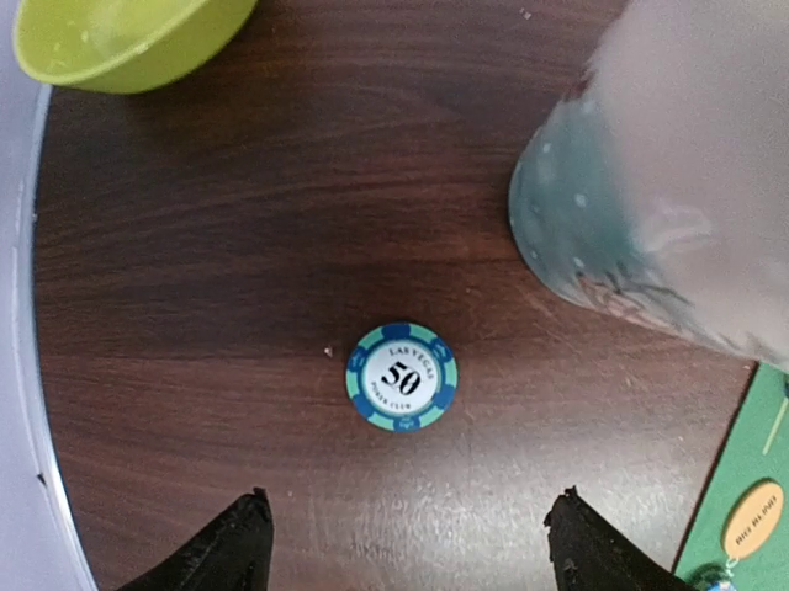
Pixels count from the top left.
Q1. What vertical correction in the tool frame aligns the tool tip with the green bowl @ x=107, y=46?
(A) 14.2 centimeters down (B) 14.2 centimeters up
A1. B

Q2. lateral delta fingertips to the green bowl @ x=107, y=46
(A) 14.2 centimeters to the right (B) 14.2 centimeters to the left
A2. B

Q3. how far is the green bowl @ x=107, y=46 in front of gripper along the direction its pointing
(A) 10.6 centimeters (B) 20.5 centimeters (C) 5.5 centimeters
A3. A

